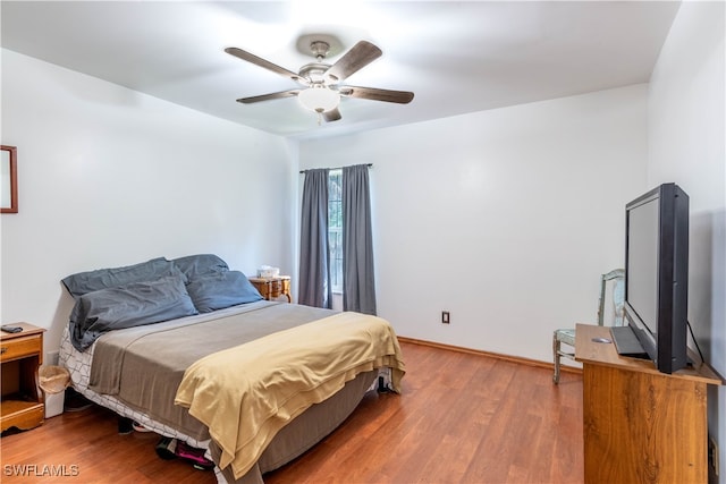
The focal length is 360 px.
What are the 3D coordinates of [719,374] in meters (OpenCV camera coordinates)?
(1.39, 0.52, 1.42)

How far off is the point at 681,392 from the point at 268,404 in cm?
173

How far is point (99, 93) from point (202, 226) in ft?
4.74

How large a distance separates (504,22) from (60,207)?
3.38 metres

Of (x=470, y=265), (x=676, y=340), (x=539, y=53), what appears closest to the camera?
(x=676, y=340)

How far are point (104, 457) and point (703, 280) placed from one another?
3.20 metres

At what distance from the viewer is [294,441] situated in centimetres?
198

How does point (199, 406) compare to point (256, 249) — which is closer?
point (199, 406)

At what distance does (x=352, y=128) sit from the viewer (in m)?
4.38

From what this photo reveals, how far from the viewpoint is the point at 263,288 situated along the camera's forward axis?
4.15 meters

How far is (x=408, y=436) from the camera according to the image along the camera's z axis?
7.49ft

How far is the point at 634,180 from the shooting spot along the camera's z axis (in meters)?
3.06

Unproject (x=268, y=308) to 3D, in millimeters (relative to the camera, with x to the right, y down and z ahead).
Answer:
(-834, 589, 3195)

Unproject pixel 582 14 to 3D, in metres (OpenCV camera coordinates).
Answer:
(1.23, -1.28, 2.04)

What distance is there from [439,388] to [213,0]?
3.05 m

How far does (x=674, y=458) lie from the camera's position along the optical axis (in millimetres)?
1394

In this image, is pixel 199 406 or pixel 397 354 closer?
pixel 199 406

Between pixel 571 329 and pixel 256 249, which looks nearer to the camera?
pixel 571 329

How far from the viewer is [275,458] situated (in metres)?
1.87

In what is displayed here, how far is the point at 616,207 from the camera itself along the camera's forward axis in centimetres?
314

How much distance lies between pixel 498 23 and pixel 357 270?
296 centimetres

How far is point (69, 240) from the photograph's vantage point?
9.30 ft

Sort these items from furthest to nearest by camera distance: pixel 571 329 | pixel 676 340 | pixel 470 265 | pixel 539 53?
pixel 470 265 > pixel 571 329 > pixel 539 53 > pixel 676 340
